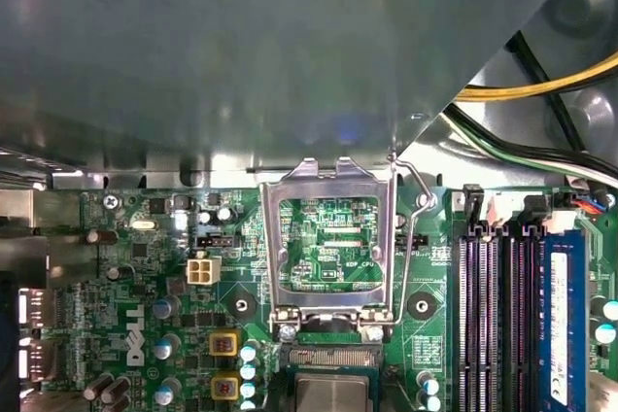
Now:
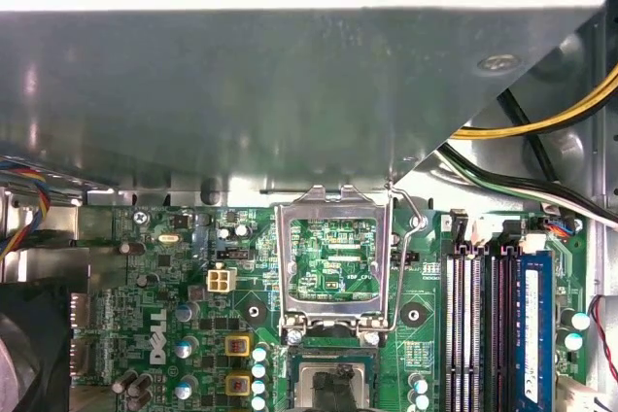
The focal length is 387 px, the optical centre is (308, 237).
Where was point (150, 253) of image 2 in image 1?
[123, 241]
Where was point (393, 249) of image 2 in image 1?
[397, 231]
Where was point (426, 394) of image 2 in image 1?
[437, 394]
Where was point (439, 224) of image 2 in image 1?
[450, 203]
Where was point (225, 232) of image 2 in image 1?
[206, 216]
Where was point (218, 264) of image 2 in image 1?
[199, 253]
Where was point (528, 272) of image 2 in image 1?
[554, 255]
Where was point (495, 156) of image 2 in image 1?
[512, 125]
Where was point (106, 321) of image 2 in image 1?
[76, 319]
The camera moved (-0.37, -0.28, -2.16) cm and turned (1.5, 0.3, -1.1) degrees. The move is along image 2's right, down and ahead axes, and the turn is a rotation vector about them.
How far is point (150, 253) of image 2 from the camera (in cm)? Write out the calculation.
In image 1: (123, 241)
Lens distortion: small
With the camera's turn undone = (123, 241) rotated by (-1.5, -0.3, 1.1) degrees = (120, 248)
Parallax in x = 120 − 150 = -30 px
Pixels from centre = 120 − 308 = -188 px
Depth = (focal length × move right − pixels from centre × move ahead) / parallax = (387 × (-0.37) − (-188) × (-2.16)) / (-30) = (-143.19 − 406.08) / (-30) = -549.27 / (-30) = 18.3 cm
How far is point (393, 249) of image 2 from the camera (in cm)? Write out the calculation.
In image 1: (397, 231)
Lens distortion: small
With the camera's turn undone = (397, 231) rotated by (-1.5, -0.3, 1.1) degrees = (395, 243)
Parallax in y = 243 − 249 = -6 px, too small to triangulate
Estimated depth ≈ 18.0 cm
